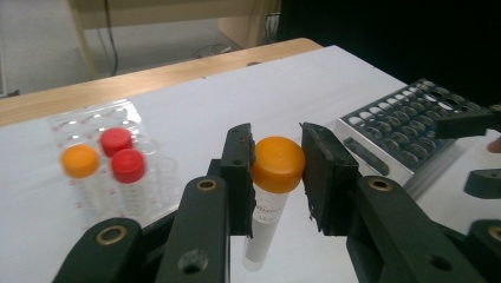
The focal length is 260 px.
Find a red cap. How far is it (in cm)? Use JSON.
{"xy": [128, 159], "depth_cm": 16.1}
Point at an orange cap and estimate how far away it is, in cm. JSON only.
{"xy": [279, 163], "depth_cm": 10.0}
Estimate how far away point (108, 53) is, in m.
1.639
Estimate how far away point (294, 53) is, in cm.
65.0
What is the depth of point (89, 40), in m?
1.439
